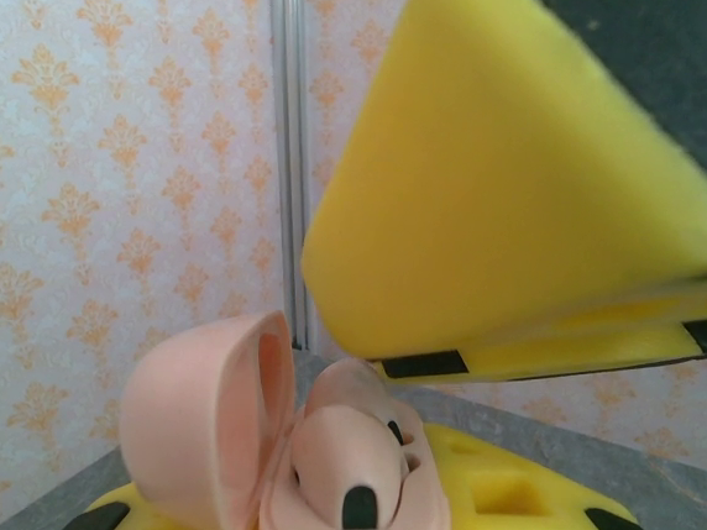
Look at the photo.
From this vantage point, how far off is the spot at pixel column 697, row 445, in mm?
Somewhere near 591 mm.
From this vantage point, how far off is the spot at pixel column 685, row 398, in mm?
Somewhere near 585 mm.
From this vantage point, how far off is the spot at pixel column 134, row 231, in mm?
Somewhere near 548 mm.
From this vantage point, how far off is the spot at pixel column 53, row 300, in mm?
Somewhere near 479 mm.
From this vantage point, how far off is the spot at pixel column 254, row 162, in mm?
Somewhere near 705 mm.
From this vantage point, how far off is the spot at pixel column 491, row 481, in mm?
Somewhere near 66 mm.
